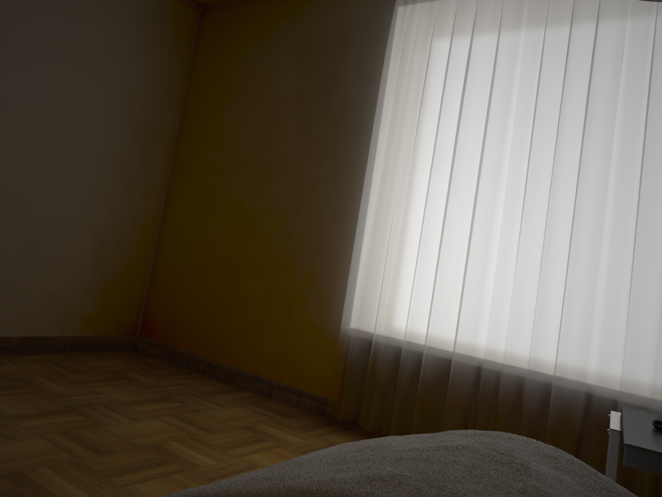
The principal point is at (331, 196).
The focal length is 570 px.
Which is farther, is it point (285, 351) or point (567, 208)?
point (285, 351)

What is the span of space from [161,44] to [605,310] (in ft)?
10.4

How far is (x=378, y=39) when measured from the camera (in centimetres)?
320

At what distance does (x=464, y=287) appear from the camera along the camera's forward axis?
254 cm

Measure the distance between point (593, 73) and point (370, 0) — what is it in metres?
1.39

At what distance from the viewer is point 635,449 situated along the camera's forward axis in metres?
1.14

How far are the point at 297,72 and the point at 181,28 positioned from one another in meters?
1.10

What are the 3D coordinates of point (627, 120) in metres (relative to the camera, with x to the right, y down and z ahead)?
(1.19, -0.31, 2.30)

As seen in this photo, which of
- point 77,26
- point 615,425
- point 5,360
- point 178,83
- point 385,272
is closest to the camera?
point 615,425

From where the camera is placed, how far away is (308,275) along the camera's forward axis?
10.4 ft

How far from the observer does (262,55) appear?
3719mm

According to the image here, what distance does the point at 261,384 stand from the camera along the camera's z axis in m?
3.22

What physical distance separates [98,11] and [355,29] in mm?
1610

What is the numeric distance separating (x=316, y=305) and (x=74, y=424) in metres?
1.30

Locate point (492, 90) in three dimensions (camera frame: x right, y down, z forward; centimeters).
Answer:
(75, -49, 264)

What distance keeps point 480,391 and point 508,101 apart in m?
1.28

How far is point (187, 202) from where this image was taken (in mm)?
3870

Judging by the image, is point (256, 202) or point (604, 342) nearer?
point (604, 342)

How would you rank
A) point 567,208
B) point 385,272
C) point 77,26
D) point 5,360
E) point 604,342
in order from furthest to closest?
1. point 77,26
2. point 5,360
3. point 385,272
4. point 567,208
5. point 604,342

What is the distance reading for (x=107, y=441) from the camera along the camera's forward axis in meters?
2.13

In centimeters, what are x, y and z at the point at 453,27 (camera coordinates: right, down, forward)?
(61, -84, 283)

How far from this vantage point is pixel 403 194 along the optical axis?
111 inches

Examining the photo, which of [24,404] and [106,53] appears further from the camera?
[106,53]
